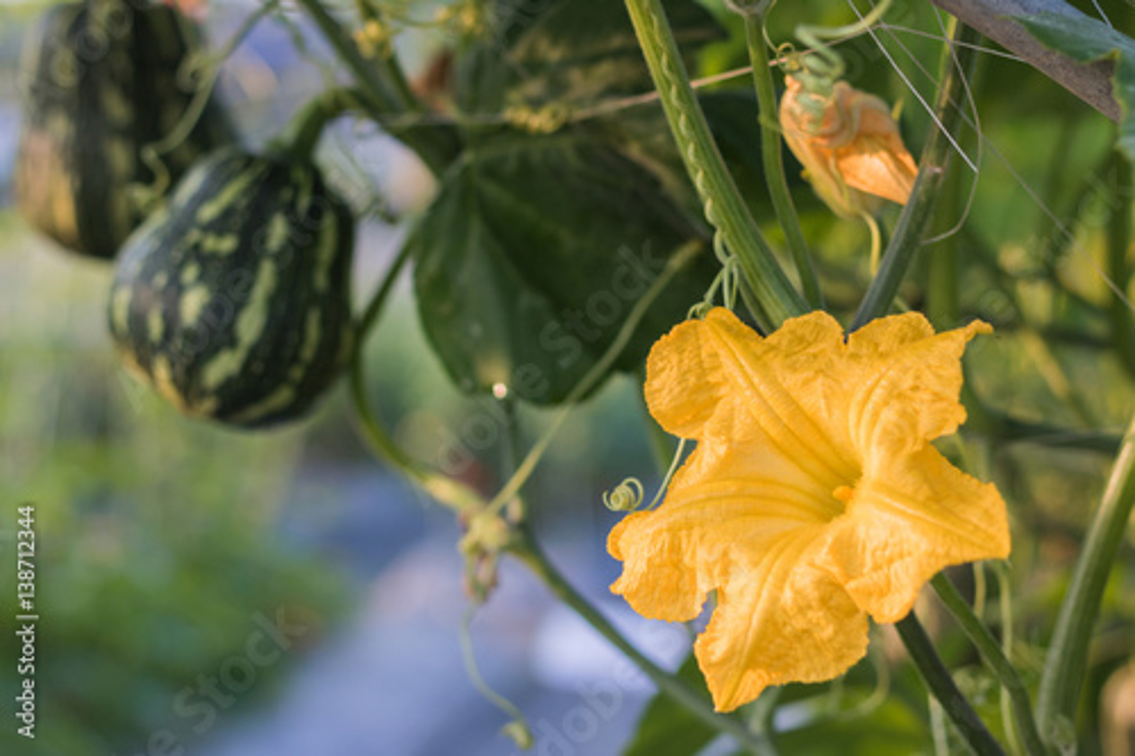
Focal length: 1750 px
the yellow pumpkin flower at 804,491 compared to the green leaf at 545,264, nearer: the yellow pumpkin flower
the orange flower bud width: 0.034 m
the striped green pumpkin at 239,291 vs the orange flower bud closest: the orange flower bud
